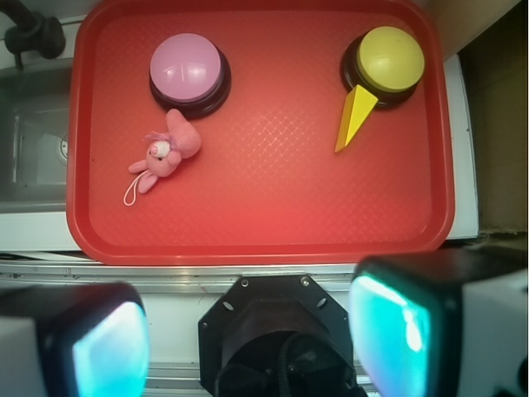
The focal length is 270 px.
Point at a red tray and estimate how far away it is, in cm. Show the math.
Pixel: (273, 208)
Edge pixels: (69, 132), (449, 132)
Span in pixels = 449 - 69 = 380 px
True span ≈ 41.9 cm
Depth = focal length · true span / span in pixels = 270 · 41.9 / 380 = 29.8 cm
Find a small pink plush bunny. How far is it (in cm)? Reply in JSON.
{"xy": [166, 152], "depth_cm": 27.5}
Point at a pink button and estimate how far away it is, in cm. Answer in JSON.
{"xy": [188, 69], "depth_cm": 27.2}
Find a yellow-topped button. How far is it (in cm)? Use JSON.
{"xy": [388, 60], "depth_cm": 26.7}
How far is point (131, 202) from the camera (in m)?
0.294
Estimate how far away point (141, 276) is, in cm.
28.9
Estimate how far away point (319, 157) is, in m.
0.298
